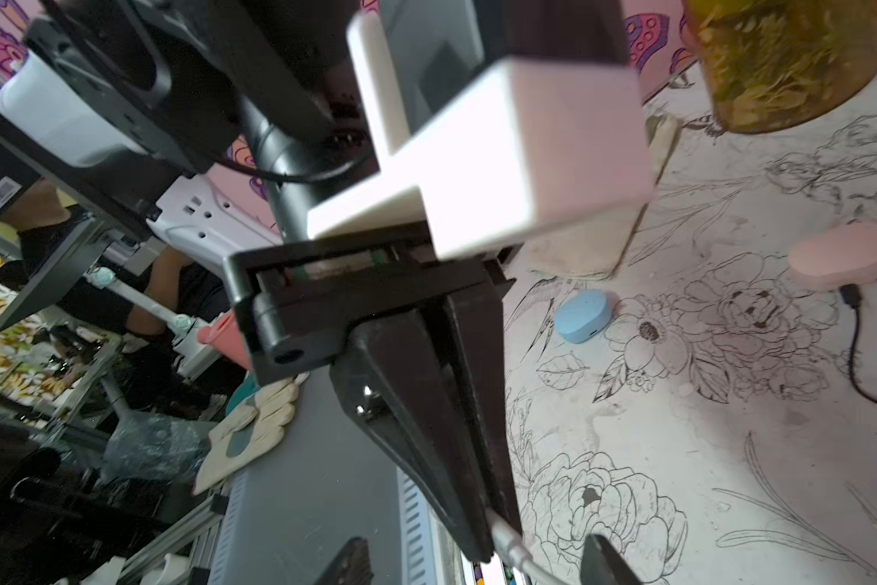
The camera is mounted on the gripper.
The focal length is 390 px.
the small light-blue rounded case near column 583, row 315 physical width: 43 millimetres
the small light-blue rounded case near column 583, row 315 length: 66 millimetres
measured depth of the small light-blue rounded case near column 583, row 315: 395 millimetres
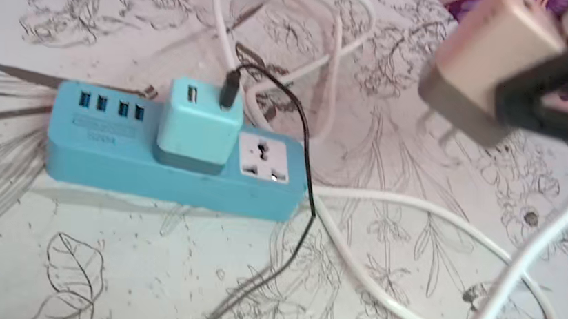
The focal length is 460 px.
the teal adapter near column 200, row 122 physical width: 41 millimetres
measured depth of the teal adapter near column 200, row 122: 247 millimetres
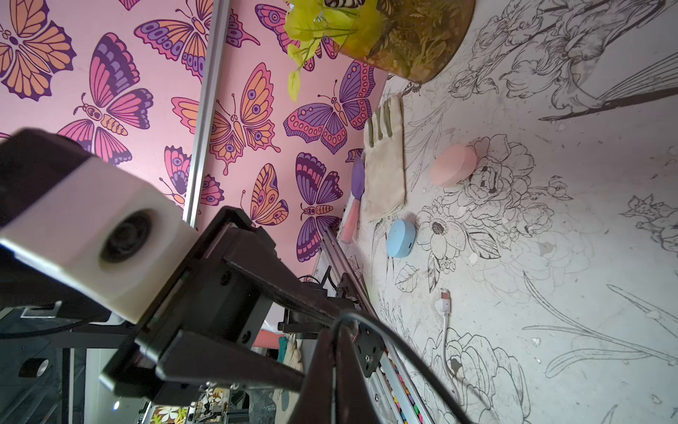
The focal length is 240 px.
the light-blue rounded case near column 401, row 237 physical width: 41 millimetres
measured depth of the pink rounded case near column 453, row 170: 293 millimetres
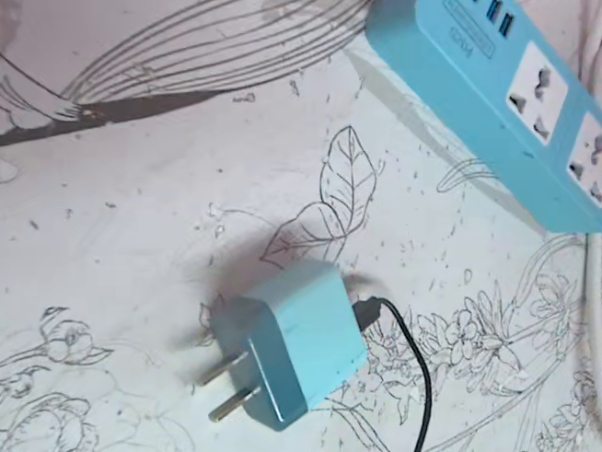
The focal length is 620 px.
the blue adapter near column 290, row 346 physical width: 50 millimetres
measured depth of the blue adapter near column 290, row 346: 212 millimetres
